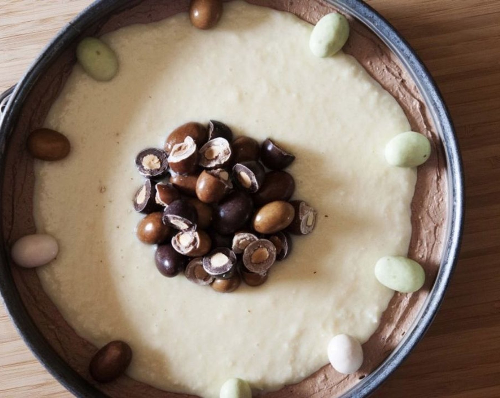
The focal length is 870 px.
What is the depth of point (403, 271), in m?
0.454
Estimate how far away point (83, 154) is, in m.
0.464
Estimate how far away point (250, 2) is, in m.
0.468
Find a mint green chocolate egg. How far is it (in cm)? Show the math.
Position in the image: (400, 274)
Endpoints: (375, 266), (424, 281)
Apparent size = sqrt((424 - 375)^2 + (281 - 266)^2) = 51 px
Physical size ≈ 2.7 cm
Depth = focal length * physical size / apparent size = 870 * 2.7 / 51 = 46.1 cm
